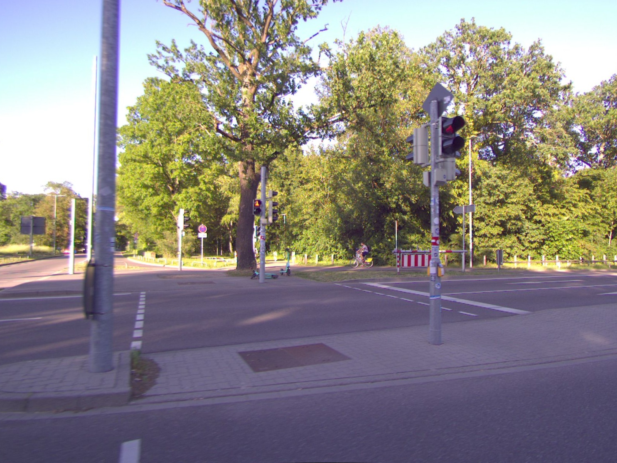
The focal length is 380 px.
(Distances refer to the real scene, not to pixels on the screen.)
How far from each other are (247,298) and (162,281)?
5145 mm

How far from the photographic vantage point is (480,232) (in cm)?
3232

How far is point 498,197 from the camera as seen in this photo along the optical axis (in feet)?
113

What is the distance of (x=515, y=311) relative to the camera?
319 inches

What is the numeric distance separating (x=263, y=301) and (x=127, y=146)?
43.0m

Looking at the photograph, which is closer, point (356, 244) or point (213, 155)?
point (356, 244)

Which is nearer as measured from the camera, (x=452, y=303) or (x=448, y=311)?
(x=448, y=311)

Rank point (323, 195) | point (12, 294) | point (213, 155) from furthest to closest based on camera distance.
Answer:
point (213, 155) → point (323, 195) → point (12, 294)

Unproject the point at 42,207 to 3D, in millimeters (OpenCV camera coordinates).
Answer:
(-53414, -4629, 79732)

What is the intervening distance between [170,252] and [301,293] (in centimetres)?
3667

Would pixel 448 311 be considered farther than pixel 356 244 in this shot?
No

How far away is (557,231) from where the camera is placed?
1328 inches

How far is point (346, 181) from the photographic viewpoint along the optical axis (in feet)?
88.2

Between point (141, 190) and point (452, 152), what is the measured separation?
4664 centimetres

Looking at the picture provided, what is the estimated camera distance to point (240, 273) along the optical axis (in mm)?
16862

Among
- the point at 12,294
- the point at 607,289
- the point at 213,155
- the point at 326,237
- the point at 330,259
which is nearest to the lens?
the point at 12,294

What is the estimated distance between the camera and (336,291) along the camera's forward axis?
11212 millimetres

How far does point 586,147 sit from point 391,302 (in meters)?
51.5

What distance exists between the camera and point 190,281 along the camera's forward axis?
1367 centimetres

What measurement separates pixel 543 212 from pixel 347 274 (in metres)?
33.1

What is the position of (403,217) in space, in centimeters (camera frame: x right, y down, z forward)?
(768, -106, 3010)

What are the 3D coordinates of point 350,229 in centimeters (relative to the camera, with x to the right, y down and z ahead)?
(373, -14, 3332)

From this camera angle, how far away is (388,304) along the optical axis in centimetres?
904
